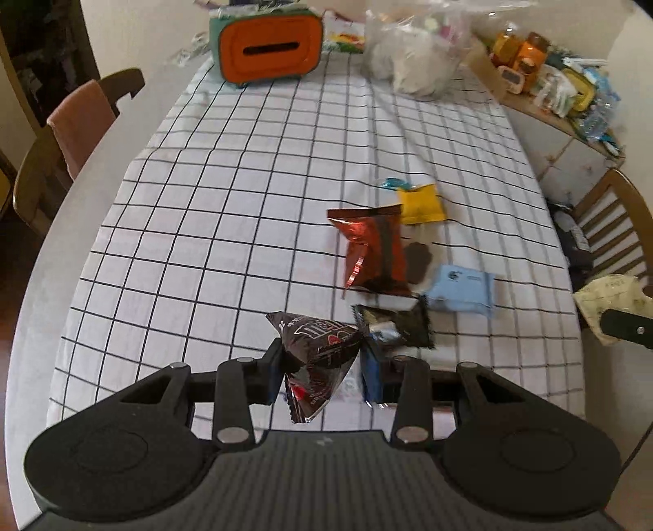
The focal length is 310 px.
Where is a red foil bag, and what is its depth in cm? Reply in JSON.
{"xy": [375, 262], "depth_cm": 29.7}
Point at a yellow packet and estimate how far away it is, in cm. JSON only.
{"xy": [420, 203], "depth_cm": 36.7}
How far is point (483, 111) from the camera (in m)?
0.551
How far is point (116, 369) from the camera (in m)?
0.257
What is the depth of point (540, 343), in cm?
32.0
